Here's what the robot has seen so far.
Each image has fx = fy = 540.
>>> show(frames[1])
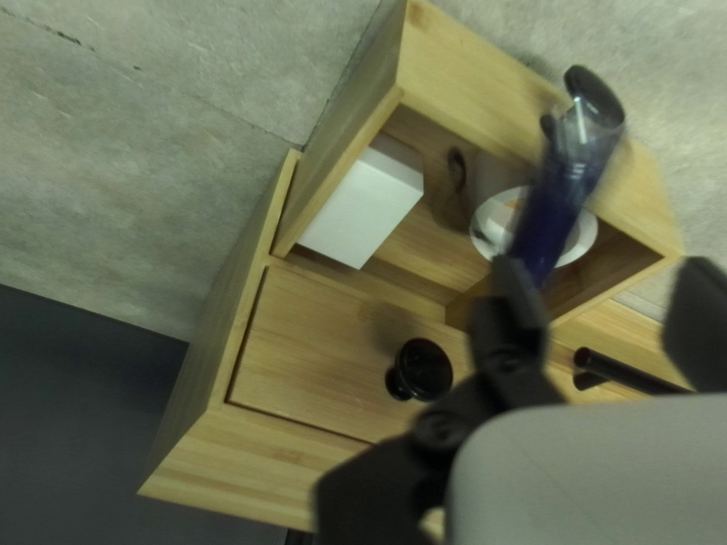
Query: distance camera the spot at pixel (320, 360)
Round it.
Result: 10 inches.
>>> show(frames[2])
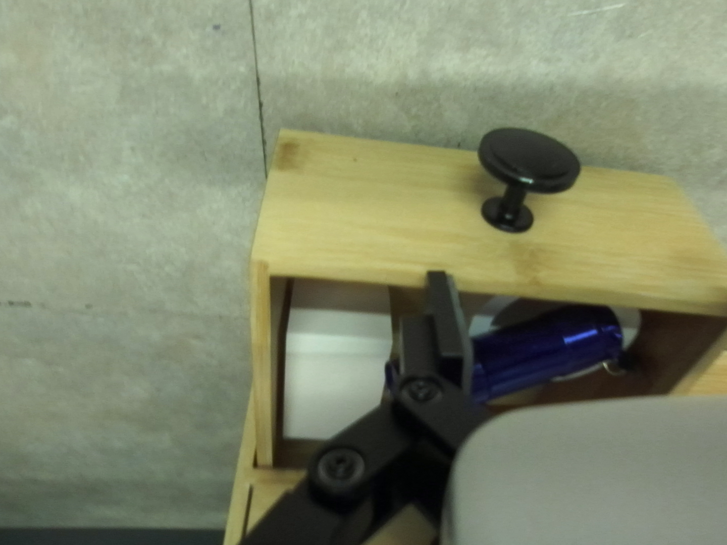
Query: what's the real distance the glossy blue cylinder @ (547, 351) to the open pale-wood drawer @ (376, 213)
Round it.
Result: They're about 3 inches apart.
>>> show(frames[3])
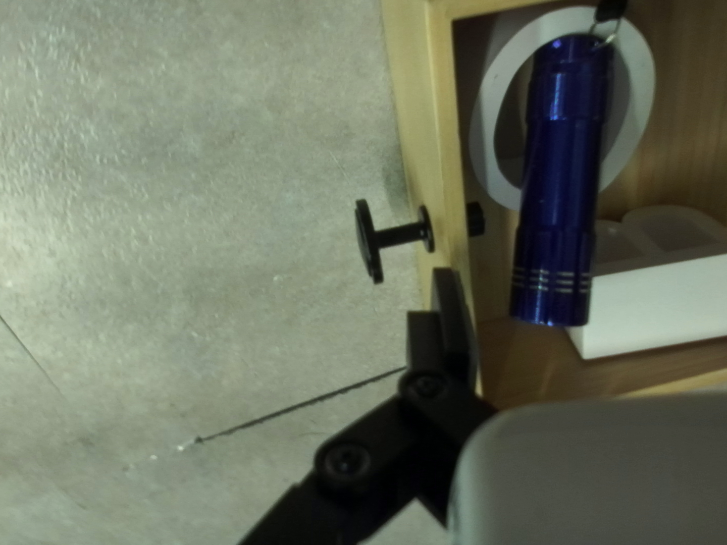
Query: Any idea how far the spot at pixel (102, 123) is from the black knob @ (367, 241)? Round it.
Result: About 4 inches.
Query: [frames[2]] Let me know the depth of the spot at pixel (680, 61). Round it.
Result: It's 7 inches away.
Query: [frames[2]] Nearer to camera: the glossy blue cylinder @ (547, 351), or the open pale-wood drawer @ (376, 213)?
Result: The open pale-wood drawer is nearer.
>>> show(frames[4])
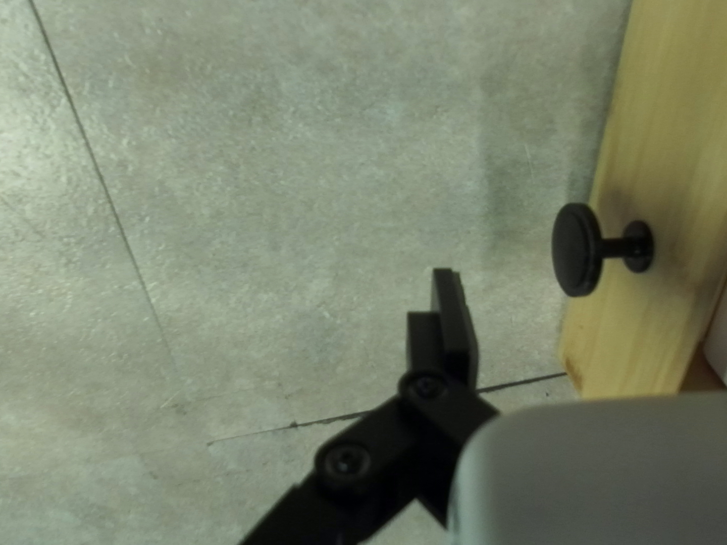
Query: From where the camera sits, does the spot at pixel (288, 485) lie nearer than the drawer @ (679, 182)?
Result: no
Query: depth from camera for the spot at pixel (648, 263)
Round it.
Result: 6 inches from the camera.
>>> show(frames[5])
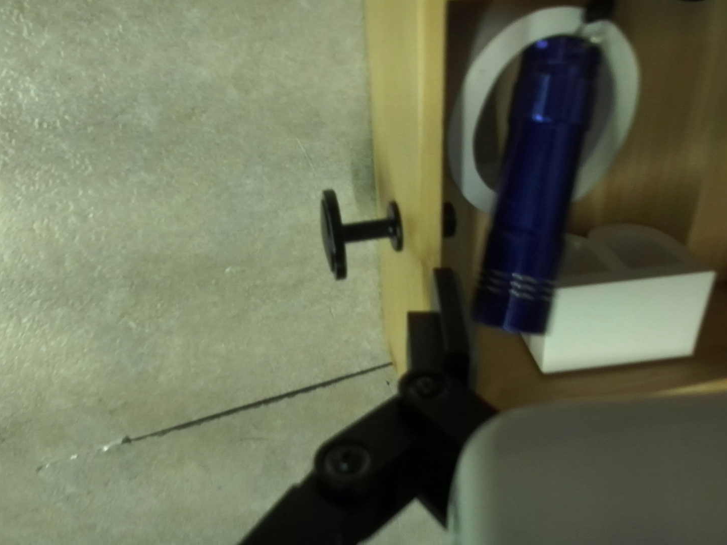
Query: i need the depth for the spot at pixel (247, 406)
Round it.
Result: The spot at pixel (247, 406) sits about 10 inches away.
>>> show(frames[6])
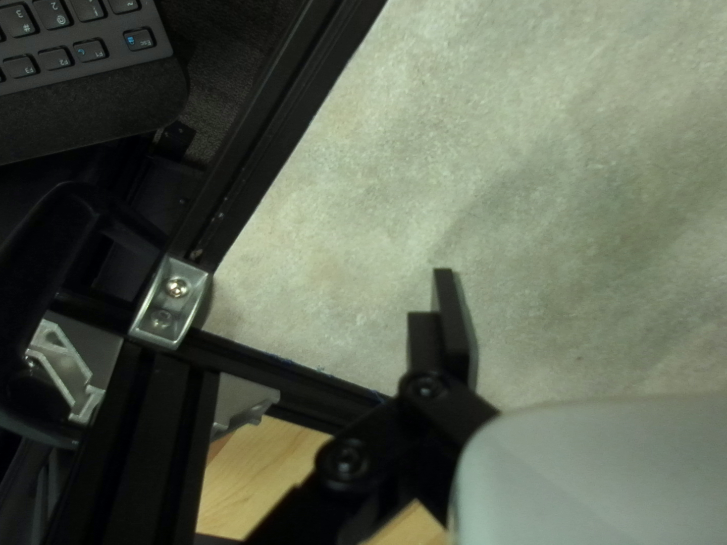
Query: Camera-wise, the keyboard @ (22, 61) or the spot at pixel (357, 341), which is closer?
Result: The spot at pixel (357, 341) is closer.
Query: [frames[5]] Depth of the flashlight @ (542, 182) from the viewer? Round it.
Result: Around 6 inches.
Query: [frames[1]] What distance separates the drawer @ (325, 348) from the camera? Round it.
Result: Estimated at 10 inches.
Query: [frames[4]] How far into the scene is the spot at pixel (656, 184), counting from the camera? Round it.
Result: It's about 6 inches away.
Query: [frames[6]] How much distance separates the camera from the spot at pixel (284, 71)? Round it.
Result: It's roughly 7 inches from the lens.
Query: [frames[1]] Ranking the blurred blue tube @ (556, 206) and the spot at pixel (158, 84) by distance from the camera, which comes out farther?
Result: The spot at pixel (158, 84) lies farther out.
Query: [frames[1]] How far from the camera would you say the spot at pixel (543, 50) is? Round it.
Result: I'd say 10 inches.
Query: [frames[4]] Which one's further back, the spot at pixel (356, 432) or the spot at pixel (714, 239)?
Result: It's the spot at pixel (714, 239).
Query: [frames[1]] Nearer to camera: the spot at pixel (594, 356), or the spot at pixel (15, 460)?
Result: The spot at pixel (594, 356), it seems.
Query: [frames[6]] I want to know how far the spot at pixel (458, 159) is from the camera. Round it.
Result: 8 inches, roughly.
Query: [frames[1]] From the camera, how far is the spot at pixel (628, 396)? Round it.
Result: That's 13 inches.
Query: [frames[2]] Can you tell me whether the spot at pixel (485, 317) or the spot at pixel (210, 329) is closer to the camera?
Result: The spot at pixel (485, 317), it seems.
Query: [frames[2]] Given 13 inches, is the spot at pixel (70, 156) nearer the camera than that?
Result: yes
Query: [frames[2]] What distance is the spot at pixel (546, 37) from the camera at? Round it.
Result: It's about 7 inches away.
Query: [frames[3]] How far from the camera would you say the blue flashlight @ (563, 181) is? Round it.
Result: It's about 6 inches away.
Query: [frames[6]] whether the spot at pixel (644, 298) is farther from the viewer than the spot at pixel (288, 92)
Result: yes
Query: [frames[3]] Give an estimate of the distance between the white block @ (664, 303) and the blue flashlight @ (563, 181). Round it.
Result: ~3 inches
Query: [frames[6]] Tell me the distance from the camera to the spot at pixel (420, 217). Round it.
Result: I'd estimate 9 inches.
